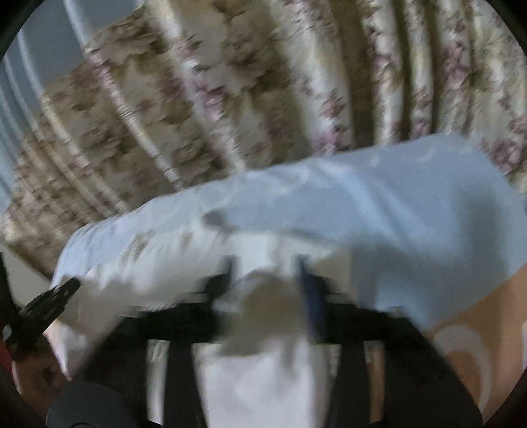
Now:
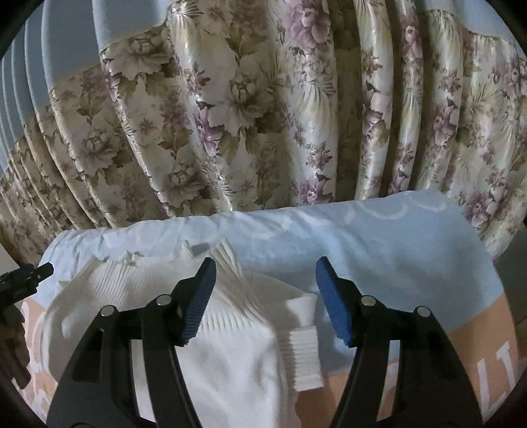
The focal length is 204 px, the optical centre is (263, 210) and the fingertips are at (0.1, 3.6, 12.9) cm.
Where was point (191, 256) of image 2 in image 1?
[203, 226]
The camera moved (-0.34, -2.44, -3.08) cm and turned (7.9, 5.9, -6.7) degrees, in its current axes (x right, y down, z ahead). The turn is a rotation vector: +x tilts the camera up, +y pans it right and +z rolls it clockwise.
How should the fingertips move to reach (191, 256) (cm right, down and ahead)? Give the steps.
In image 1: (203, 226)
Lens distortion: too large to triangulate
Estimated depth: about 27.0 cm
Right of the camera: about -10.3 cm
Down from the camera: about 6.6 cm
From the fingertips = (right, down, depth) - fingertips = (-10.3, 6.6, 27.0) - (0.1, 3.6, 12.9) = (-10.4, 3.0, 14.1) cm
If I closed now, would that point be between the fingertips? no
